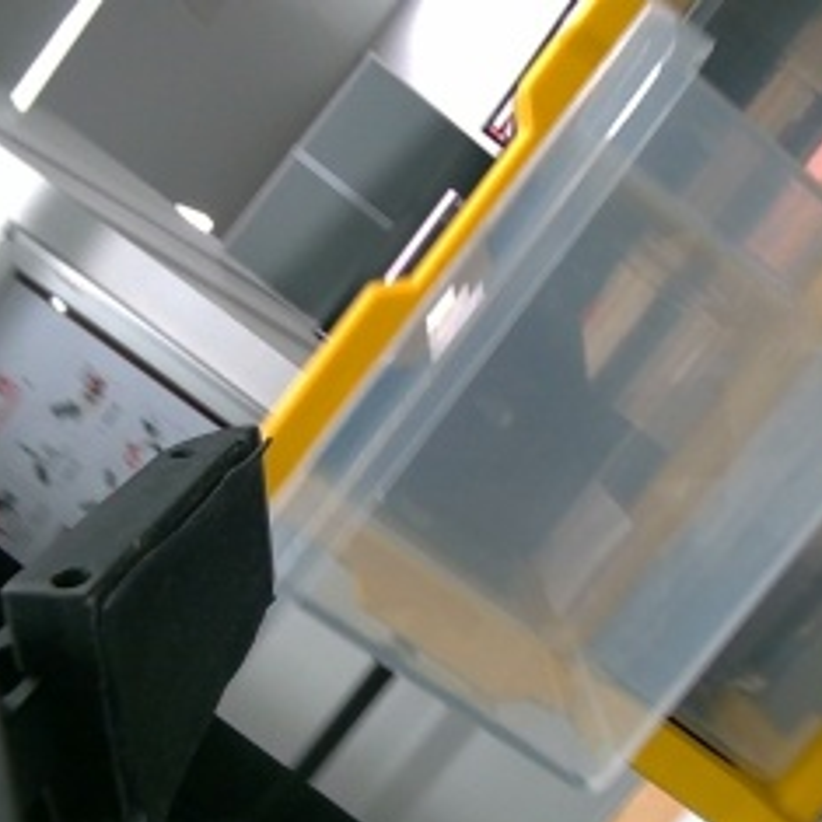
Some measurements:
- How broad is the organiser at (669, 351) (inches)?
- 3.1 inches
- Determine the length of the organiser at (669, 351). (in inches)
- 4.5 inches
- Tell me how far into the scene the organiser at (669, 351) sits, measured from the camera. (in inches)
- 5.3 inches
